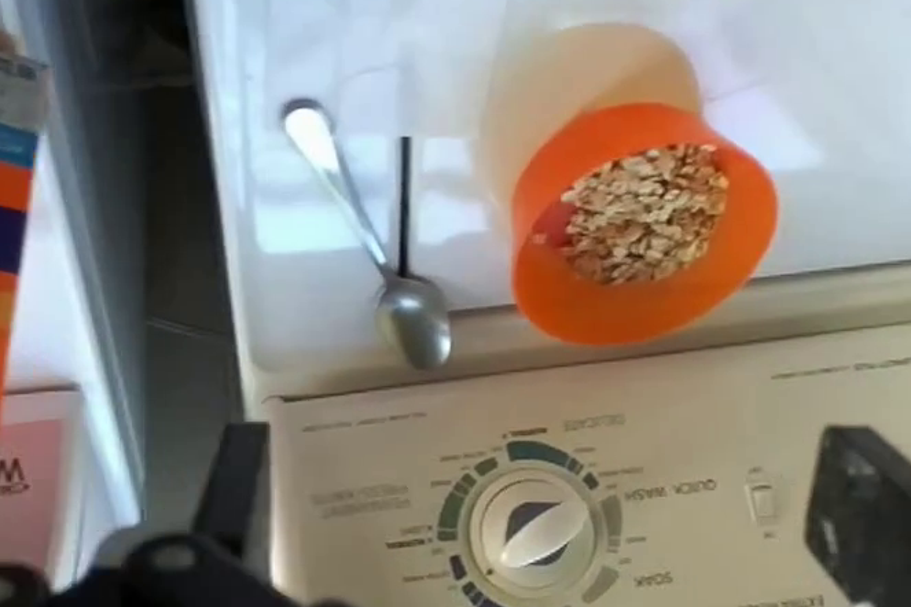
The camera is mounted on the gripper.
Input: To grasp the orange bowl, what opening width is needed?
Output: The true width of the orange bowl is 0.115 m.
